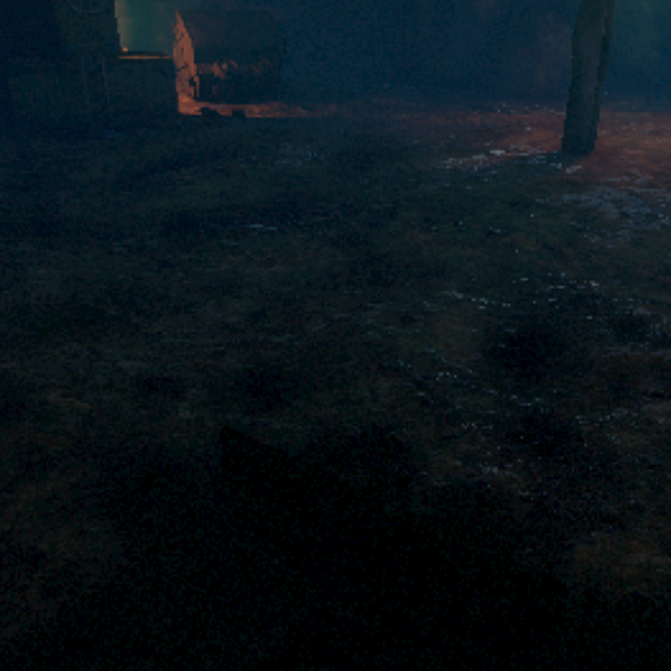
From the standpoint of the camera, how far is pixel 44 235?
716cm

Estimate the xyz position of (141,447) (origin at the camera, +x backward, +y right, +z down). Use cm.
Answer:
(-394, -89, 54)

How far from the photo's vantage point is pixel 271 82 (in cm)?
1342

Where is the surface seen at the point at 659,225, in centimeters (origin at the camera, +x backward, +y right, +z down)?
(-737, 302, -101)

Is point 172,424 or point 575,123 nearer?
point 172,424

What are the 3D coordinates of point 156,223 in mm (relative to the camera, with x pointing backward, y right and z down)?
(-7411, -1498, -937)

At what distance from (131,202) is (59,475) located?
4530mm

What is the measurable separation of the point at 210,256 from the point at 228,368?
203 cm

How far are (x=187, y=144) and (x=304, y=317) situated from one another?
5.16 m

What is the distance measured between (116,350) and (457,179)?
4.57 meters

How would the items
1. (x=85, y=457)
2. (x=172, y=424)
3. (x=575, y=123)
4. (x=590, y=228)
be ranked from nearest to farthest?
(x=85, y=457) → (x=172, y=424) → (x=590, y=228) → (x=575, y=123)

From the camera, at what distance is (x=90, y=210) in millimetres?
7660

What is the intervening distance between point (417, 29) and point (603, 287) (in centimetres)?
1067

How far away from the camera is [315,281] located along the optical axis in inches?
243

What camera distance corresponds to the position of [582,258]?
259 inches

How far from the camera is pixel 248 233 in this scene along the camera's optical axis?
712cm

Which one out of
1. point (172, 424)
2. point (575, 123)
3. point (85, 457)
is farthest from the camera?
point (575, 123)

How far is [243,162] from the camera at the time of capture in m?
9.22

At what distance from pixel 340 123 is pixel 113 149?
3416 mm

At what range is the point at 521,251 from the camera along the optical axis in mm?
6672

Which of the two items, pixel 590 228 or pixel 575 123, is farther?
pixel 575 123

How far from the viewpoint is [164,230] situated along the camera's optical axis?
23.9ft
